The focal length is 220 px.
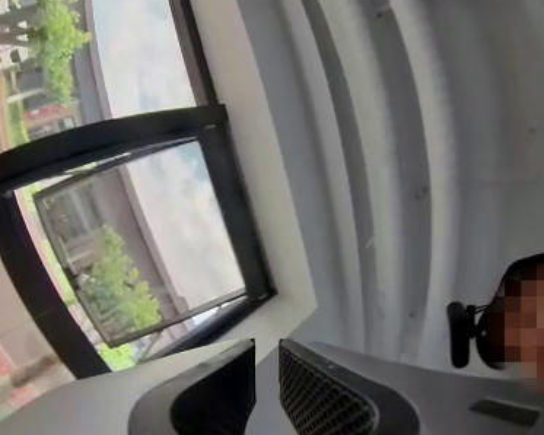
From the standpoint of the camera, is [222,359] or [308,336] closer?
[222,359]

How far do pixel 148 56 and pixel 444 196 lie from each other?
124.7 centimetres

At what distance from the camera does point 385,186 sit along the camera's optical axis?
72.1cm

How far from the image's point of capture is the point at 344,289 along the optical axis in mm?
1042

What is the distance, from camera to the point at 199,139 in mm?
842

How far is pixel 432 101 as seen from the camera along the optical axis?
537 millimetres

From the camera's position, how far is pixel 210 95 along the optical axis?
2.879ft

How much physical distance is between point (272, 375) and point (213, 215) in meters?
0.736

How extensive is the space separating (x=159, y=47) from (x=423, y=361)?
1896mm

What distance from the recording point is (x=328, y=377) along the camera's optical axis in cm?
6.4

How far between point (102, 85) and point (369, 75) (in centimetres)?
95.6

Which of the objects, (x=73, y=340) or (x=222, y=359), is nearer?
(x=222, y=359)

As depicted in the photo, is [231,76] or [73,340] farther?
[231,76]

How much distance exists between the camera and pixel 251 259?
3.348 feet

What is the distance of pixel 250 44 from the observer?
65.2 cm

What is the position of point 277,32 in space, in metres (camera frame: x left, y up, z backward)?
(-0.027, 0.728, -0.736)

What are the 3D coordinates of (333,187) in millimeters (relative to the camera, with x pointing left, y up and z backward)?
(-256, 127, -907)

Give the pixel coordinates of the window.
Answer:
[21, 228]
